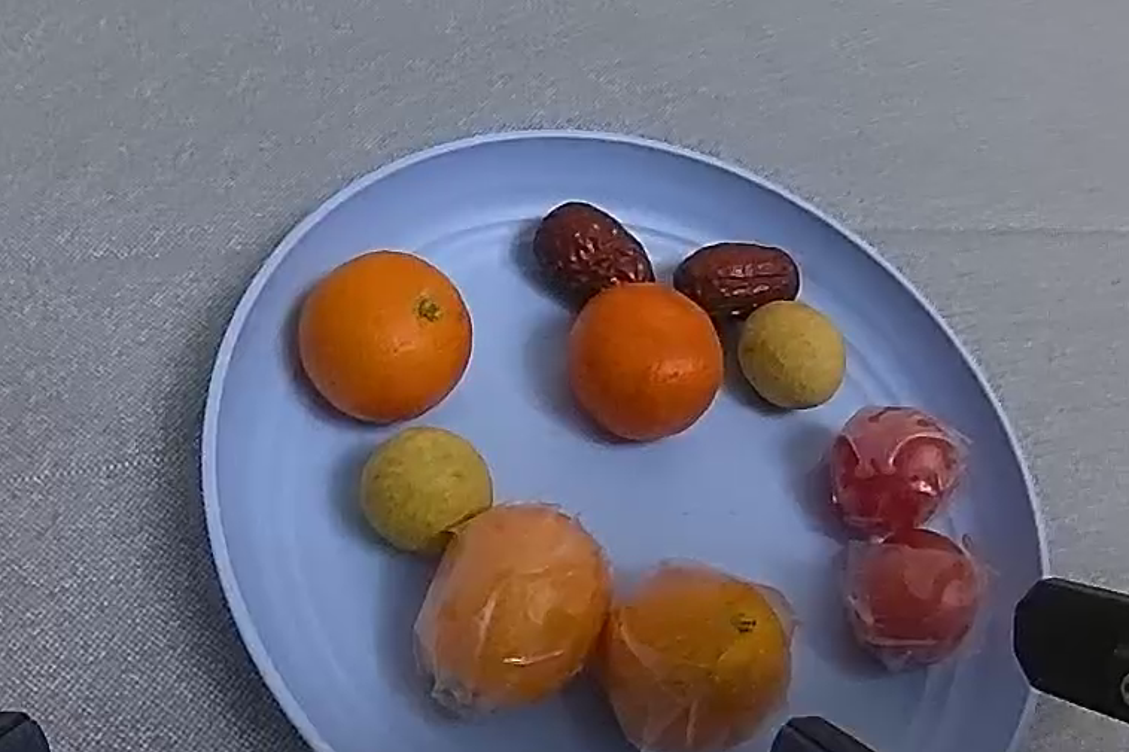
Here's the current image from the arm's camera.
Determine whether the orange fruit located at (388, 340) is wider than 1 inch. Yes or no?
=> Yes
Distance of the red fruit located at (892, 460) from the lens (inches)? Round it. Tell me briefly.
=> About 10 inches from the camera.
